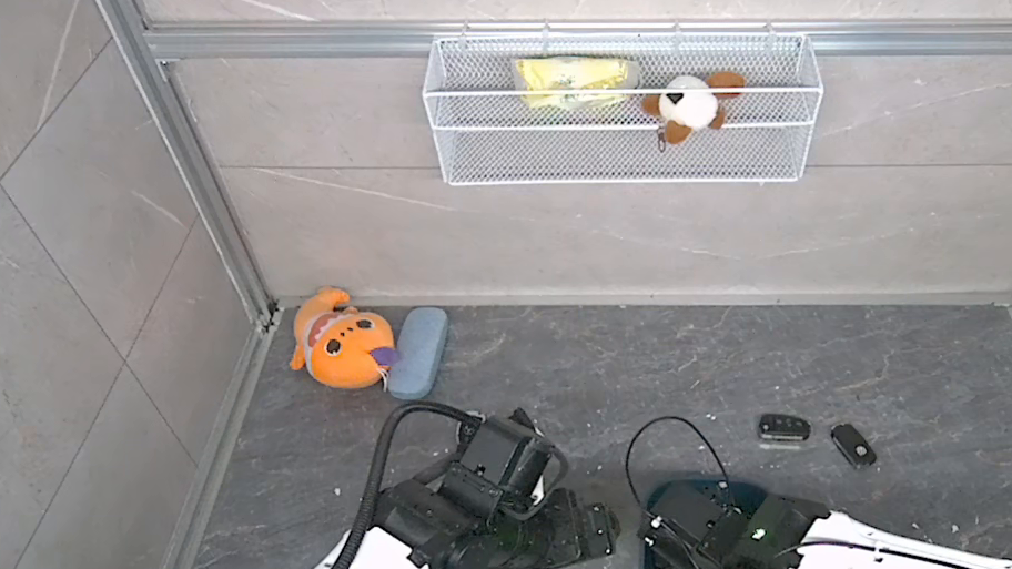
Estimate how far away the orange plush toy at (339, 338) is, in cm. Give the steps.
Actual size ≈ 12.6 cm
Edges: (295, 329), (383, 347)
Size in the image = √((383 − 295)² + (347 − 329)²) = 90 px
Focal length ≈ 810 px
Depth = focal length × actual size ÷ size in the image = 810 × 12.6 ÷ 90 = 113.4 cm
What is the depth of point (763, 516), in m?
0.627
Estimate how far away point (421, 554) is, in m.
0.546
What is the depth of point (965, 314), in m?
1.229
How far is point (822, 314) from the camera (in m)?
1.219
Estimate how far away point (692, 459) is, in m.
1.058
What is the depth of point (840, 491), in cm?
102.6
